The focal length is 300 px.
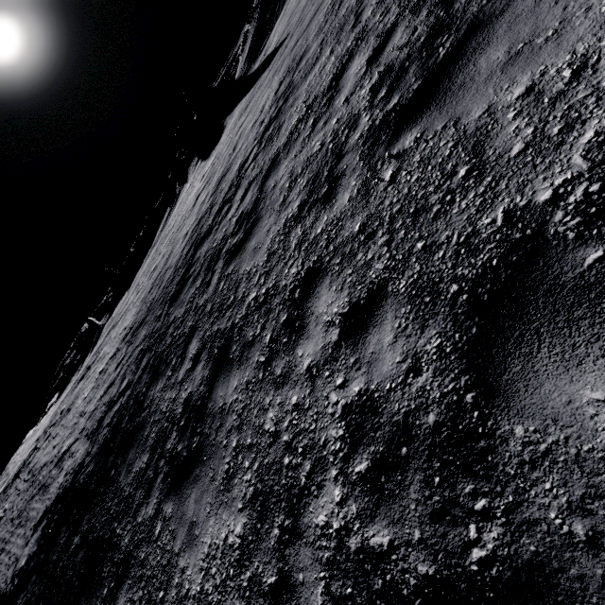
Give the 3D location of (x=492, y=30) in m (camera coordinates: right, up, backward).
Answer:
(1.66, 2.37, -2.64)

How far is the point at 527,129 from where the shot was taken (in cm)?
204

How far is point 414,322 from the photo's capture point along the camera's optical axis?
2.24 meters

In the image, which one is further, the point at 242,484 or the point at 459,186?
the point at 242,484

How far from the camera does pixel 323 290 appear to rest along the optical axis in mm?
3289

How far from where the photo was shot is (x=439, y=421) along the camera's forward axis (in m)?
1.86

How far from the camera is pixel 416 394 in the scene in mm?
2037

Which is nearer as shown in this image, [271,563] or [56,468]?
[271,563]

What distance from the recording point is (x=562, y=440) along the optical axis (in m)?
1.39

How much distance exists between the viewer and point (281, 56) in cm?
1179

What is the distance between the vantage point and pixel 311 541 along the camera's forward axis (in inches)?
91.0

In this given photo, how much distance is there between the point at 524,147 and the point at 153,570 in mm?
6405

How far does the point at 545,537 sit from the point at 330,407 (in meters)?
1.55

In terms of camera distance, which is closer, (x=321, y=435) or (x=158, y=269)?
(x=321, y=435)

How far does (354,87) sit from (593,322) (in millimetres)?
4620

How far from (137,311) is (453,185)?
52.6ft

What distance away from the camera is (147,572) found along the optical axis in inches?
173

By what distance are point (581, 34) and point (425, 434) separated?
9.12ft

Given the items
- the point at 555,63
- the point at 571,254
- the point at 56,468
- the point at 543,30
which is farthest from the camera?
the point at 56,468

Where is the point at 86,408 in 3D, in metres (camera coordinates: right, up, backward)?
(-10.50, -5.17, -14.70)

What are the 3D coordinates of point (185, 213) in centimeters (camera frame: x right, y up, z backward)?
(-630, 482, -1631)

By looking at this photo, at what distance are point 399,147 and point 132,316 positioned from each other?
16553 mm

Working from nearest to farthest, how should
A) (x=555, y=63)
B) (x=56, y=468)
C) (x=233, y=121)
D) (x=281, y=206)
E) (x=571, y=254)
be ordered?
(x=571, y=254) → (x=555, y=63) → (x=281, y=206) → (x=56, y=468) → (x=233, y=121)
